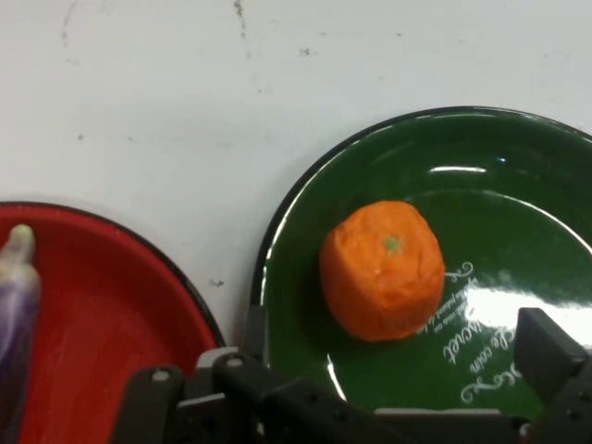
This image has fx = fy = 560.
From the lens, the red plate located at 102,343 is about 28.0 centimetres away.
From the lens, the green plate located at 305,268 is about 28.4 centimetres away.
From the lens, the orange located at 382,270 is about 24.3 centimetres away.
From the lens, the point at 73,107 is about 34.4 centimetres away.
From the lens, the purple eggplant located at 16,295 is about 26.2 centimetres away.
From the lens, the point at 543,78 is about 34.0 centimetres away.
